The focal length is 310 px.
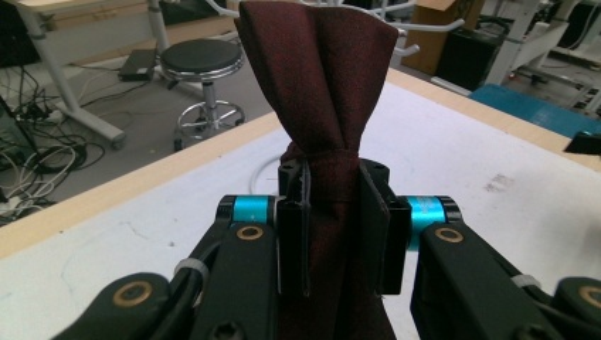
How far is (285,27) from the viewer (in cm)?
9.2

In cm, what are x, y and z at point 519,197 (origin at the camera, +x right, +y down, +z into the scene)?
(28.9, 3.6, 40.3)

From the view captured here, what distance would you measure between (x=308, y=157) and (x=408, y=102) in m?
0.534

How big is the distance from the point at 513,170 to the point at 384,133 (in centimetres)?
19.1

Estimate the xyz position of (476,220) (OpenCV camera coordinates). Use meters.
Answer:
(0.213, 0.061, 0.370)

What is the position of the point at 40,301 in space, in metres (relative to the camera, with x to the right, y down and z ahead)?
(-0.233, 0.117, 0.274)

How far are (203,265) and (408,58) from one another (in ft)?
8.689

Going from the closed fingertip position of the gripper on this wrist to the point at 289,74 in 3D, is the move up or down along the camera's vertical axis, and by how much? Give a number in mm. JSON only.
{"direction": "up", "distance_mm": 37}

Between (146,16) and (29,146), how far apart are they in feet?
2.887

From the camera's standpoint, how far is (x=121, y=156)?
141.8 centimetres

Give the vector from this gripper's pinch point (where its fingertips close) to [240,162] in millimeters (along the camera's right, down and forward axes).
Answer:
(-94, -18, 317)

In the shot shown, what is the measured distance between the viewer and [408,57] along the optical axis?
2.392 m

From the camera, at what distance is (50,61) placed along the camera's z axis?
136.6cm

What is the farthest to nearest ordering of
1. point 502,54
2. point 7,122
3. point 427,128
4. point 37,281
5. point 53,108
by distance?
point 502,54 > point 53,108 > point 7,122 > point 427,128 > point 37,281

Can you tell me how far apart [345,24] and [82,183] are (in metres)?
1.508

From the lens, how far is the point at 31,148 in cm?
133.4

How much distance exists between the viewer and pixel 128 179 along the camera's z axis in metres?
0.419

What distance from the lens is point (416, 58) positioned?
7.681ft

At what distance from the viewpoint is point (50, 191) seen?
122.6 cm

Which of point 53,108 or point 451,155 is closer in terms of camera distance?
point 451,155

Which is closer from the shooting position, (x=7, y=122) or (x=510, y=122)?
(x=510, y=122)

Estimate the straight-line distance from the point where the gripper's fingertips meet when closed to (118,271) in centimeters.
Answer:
28.0

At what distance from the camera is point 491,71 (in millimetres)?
1871

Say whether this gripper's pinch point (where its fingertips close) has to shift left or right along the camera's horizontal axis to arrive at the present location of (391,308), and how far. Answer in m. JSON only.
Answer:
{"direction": "right", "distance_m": 0.075}

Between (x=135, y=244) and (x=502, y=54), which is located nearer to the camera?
(x=135, y=244)

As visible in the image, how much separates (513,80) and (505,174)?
7.907 ft

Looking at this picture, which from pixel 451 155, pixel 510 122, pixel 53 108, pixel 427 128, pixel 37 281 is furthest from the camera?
pixel 53 108
